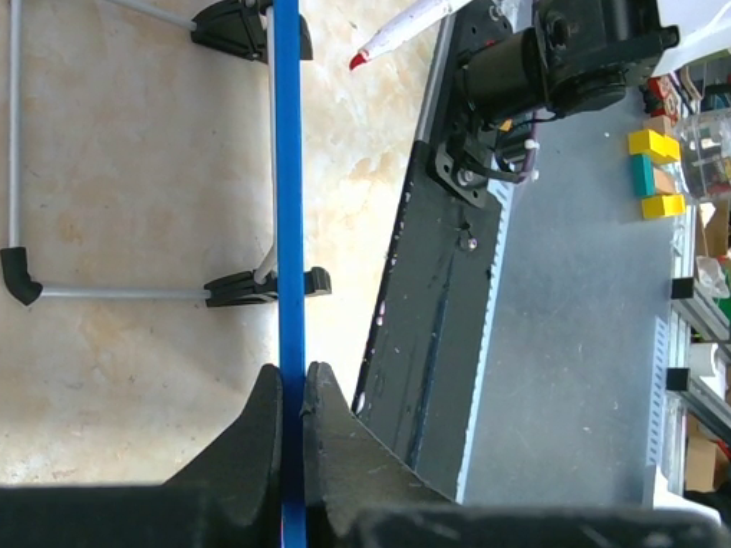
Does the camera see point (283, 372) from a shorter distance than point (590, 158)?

Yes.

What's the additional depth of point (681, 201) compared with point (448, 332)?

0.365 metres.

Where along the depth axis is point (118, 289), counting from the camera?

0.291 metres.

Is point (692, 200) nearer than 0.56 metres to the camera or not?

No.

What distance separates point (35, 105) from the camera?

0.272 metres.

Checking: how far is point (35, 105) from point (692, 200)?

0.875 metres.

